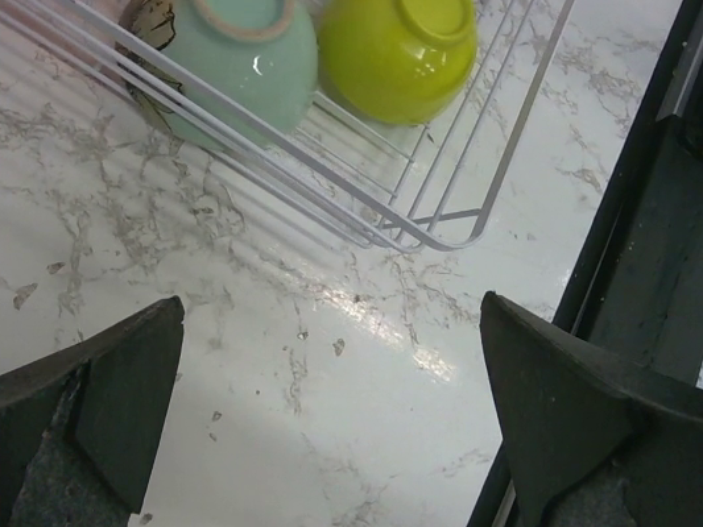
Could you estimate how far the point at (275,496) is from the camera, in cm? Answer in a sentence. From the lens, the point at (275,496) is about 30.7 cm away.
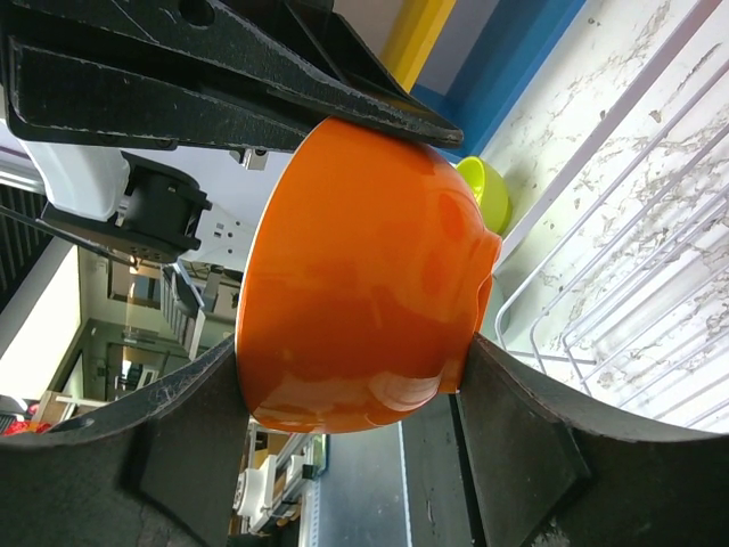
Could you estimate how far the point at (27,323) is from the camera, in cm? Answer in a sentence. From the lens, the point at (27,323) is about 386.2 cm away.
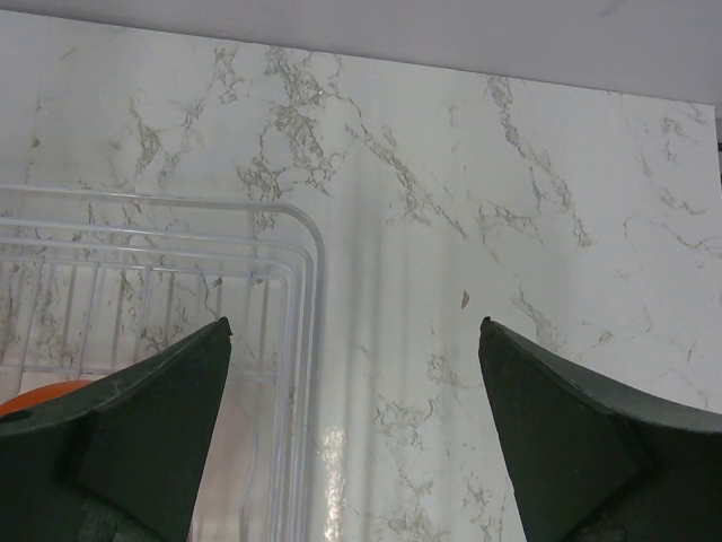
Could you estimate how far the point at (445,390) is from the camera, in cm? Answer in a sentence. From the lens, the point at (445,390) is about 30.0 cm away.
